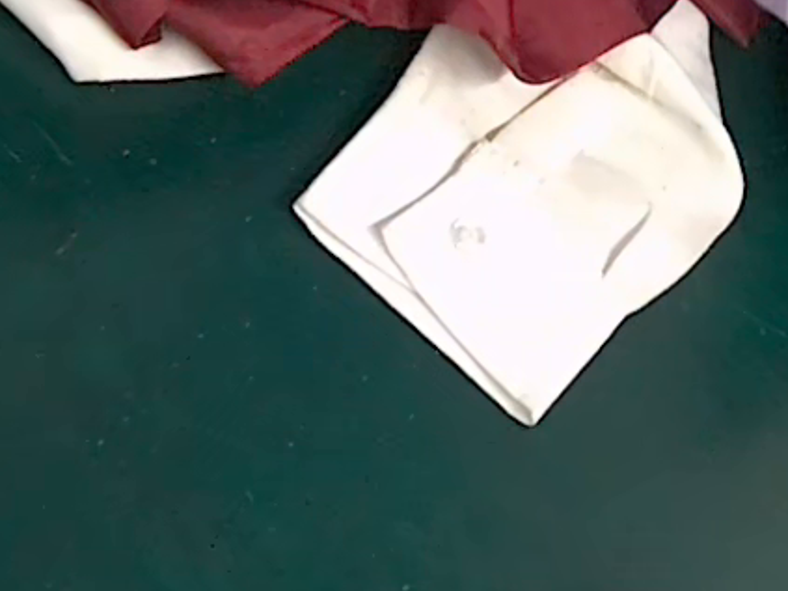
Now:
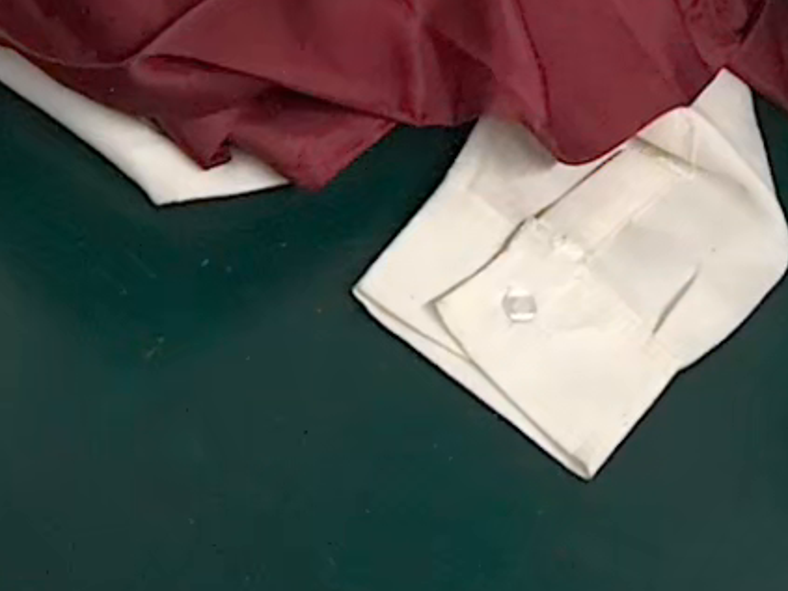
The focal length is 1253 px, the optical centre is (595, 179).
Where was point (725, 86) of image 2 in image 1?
[683, 15]
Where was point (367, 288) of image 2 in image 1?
[308, 202]
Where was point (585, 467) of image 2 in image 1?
[527, 413]
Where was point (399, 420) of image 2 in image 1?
[329, 347]
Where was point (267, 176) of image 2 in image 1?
[200, 63]
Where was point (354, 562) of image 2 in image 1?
[274, 500]
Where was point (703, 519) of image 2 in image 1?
[634, 476]
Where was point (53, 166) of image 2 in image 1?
out of view
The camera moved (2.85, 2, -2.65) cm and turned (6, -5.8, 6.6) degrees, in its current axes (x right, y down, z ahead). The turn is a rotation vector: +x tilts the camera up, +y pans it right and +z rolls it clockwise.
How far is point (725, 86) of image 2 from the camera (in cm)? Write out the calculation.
Match in image 1: (683, 15)
Lens distortion: small, but non-square pixels can throw off triangulation
Depth by eye ≈ 53.2 cm
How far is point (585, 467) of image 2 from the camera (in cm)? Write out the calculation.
Match in image 1: (527, 413)
Lens distortion: small, but non-square pixels can throw off triangulation
Depth by eye ≈ 39.9 cm
